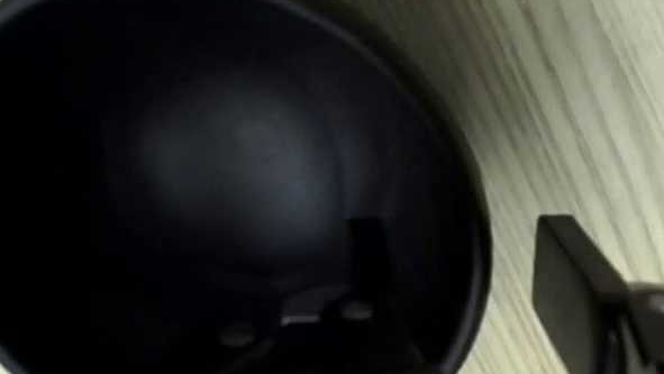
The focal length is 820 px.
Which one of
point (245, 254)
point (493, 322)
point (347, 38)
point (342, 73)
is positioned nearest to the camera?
point (347, 38)

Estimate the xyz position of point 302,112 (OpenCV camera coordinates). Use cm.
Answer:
(-0.7, -1.8, 19.6)

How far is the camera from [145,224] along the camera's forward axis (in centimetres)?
20.7

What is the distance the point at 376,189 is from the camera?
196mm

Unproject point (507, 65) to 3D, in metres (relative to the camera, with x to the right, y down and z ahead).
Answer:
(0.042, -0.030, 0.202)

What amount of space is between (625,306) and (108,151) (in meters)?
0.123

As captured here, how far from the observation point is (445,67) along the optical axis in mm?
205

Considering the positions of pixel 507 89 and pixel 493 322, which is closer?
pixel 507 89

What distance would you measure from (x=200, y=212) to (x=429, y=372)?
4.53 inches

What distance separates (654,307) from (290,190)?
3.91 inches

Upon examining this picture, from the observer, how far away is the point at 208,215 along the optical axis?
21.0 cm

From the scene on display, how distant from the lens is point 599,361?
136 millimetres

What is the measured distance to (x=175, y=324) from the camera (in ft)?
0.664

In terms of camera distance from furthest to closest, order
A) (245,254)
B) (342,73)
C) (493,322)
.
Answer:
(493,322) > (245,254) > (342,73)

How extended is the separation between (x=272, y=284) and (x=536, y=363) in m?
0.083

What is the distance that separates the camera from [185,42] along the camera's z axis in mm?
184

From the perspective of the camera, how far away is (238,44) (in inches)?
7.36

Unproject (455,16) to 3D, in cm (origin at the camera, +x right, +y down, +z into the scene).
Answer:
(2.9, -4.1, 19.9)

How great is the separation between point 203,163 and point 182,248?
2.3cm

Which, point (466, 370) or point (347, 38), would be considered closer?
point (347, 38)

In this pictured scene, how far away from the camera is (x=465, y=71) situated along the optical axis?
204mm

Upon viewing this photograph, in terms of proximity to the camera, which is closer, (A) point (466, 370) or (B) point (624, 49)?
(B) point (624, 49)
